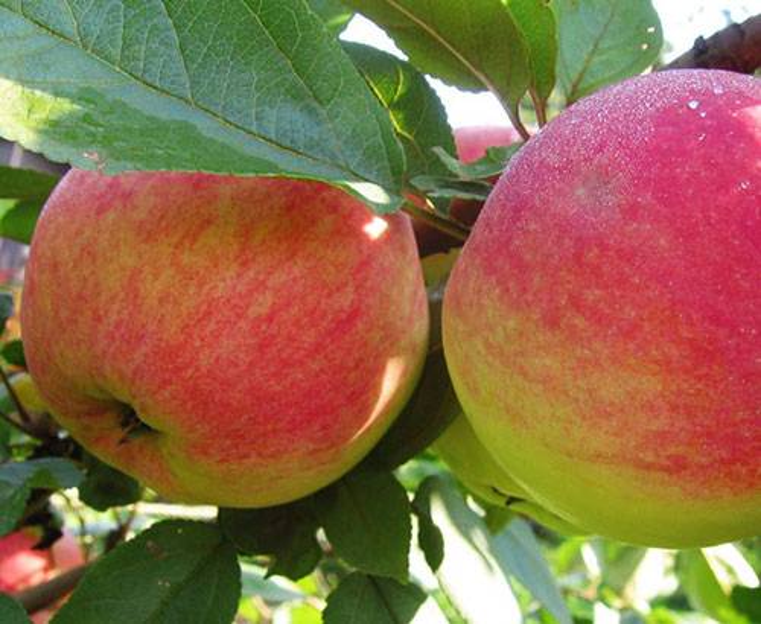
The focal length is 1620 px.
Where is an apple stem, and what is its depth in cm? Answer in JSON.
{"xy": [437, 221], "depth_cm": 33.9}
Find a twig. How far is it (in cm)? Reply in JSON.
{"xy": [50, 589], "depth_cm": 42.8}
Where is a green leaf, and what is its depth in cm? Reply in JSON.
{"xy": [407, 107], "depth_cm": 35.9}
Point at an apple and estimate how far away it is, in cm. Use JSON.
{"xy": [222, 329], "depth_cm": 30.9}
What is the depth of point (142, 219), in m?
0.32
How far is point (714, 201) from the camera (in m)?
0.28
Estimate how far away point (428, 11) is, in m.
0.33
